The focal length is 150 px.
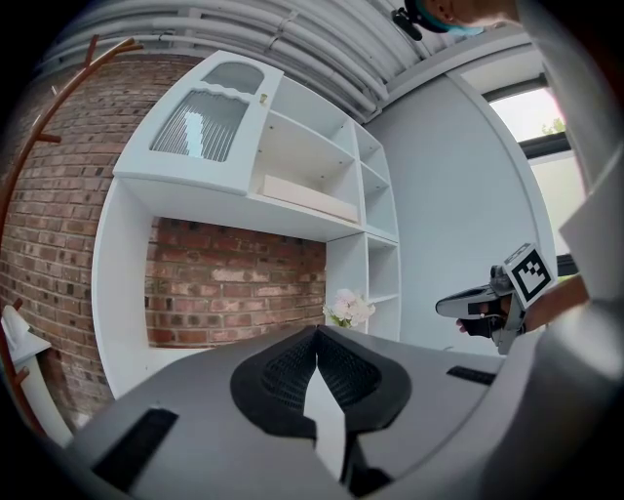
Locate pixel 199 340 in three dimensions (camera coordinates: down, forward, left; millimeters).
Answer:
(329, 412, 422)

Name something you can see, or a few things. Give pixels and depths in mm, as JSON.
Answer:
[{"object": "pale slab", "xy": [306, 198], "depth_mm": 380}]

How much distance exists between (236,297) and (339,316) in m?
0.394

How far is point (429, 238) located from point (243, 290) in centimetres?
109.9

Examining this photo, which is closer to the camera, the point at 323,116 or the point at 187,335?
the point at 187,335

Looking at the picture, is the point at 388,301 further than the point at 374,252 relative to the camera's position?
No

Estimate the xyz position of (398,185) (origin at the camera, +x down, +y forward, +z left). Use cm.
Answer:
(-52.1, 101.9, -66.4)

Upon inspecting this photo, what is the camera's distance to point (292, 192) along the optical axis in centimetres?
35.6

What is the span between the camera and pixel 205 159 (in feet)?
0.753

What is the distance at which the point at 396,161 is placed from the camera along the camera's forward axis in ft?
3.379

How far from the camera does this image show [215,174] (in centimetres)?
24.2

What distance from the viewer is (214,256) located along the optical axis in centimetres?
49.1

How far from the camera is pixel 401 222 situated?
0.995 meters

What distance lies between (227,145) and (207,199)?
0.427 feet

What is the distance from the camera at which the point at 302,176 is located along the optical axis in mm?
674

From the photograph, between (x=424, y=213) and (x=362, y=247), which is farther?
(x=424, y=213)

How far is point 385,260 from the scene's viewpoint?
710 mm

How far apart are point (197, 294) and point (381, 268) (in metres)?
0.823
